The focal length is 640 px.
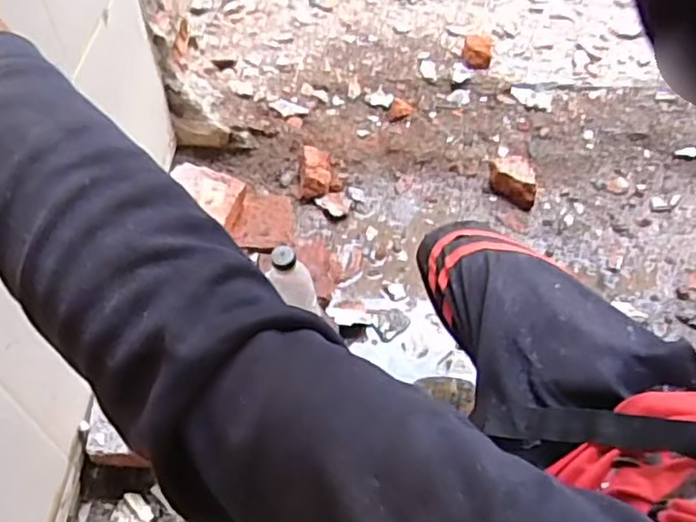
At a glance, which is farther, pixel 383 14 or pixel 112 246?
pixel 383 14

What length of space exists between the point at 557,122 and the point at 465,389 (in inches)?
21.99

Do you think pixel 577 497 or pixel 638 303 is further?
pixel 638 303

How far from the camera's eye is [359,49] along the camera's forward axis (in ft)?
4.29

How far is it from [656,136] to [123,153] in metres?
1.13

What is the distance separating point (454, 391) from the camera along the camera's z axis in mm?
891

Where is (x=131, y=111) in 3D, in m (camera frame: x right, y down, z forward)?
(-0.343, -0.236, 1.012)

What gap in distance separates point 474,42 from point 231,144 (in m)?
0.52

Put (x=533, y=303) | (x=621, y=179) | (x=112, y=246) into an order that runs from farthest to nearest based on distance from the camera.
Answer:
(x=621, y=179), (x=533, y=303), (x=112, y=246)

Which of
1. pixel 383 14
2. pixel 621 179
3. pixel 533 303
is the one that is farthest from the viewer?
pixel 383 14

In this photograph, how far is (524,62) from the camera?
1.27 metres

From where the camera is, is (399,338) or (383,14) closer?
(399,338)

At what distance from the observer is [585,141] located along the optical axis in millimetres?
1157

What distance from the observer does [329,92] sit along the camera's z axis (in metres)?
1.22

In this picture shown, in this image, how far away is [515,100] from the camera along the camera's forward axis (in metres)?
1.20

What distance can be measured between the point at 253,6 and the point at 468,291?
98.2cm

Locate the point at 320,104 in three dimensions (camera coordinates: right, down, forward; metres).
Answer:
(-0.051, -0.292, 1.201)

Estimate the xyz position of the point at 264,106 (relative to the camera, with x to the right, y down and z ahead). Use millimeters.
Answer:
(-151, -280, 1162)

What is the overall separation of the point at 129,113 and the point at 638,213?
2.770 ft

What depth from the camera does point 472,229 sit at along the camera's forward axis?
29.21 inches

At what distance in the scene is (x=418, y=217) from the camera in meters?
1.08

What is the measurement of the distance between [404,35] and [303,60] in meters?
0.22

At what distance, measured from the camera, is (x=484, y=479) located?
6.48 inches
